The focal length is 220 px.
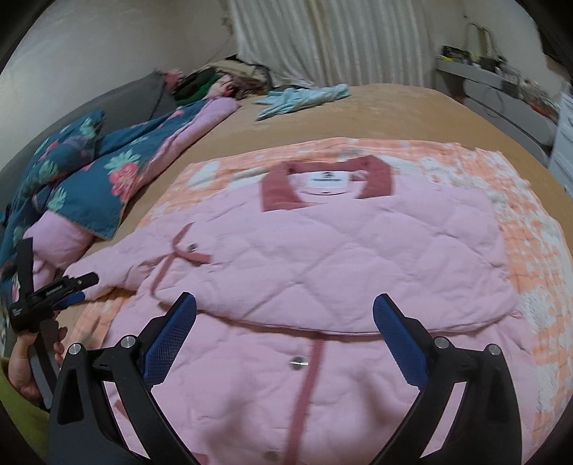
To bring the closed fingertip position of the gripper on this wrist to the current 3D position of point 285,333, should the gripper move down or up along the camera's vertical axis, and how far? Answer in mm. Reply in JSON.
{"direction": "down", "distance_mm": 63}

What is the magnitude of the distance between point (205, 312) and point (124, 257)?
0.268 metres

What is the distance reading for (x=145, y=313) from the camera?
250mm

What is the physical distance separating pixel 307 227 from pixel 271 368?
16.3 cm

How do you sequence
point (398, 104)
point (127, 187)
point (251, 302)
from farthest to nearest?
point (398, 104)
point (127, 187)
point (251, 302)

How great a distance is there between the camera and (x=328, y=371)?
0.550 feet

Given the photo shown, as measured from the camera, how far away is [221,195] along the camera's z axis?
1.409 ft

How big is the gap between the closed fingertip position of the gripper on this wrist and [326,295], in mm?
79

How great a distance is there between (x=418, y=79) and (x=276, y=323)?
2.864 metres

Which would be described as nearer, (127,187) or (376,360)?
(376,360)

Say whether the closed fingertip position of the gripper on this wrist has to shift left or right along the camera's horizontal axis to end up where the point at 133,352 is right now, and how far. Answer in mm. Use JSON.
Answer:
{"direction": "left", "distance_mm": 57}

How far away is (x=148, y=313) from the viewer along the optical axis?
251 millimetres

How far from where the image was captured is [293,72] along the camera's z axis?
201.3 centimetres

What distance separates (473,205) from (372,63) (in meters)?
2.521

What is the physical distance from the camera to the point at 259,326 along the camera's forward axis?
0.218 m

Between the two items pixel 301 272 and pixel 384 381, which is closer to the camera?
pixel 384 381

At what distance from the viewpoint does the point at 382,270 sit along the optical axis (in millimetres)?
200

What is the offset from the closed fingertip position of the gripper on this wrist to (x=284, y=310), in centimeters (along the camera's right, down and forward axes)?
(-0.1, 3.7, 7.6)

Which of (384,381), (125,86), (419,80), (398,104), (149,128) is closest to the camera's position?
(384,381)

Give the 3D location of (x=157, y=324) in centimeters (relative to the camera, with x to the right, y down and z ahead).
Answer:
(-5.5, 3.9, 7.7)

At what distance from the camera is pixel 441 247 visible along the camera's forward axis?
0.200 meters

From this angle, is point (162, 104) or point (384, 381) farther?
point (162, 104)

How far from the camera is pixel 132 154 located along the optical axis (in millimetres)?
611

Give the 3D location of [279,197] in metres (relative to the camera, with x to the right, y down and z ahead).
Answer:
(-0.010, -0.061, 0.361)

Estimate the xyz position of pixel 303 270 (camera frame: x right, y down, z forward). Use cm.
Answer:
(1.9, 3.6, 22.2)

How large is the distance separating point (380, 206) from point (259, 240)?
15.7 cm

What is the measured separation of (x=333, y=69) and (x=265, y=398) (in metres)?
2.729
